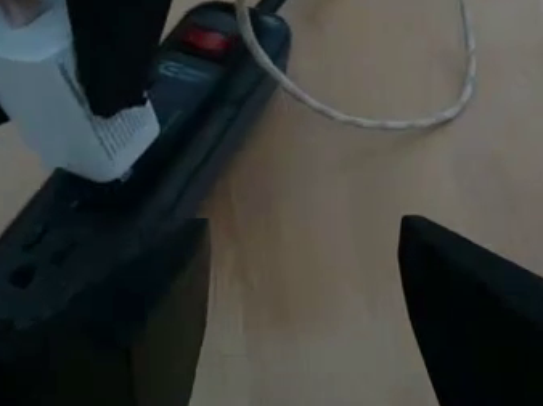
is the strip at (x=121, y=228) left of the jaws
yes
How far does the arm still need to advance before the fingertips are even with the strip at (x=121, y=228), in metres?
0.036 m
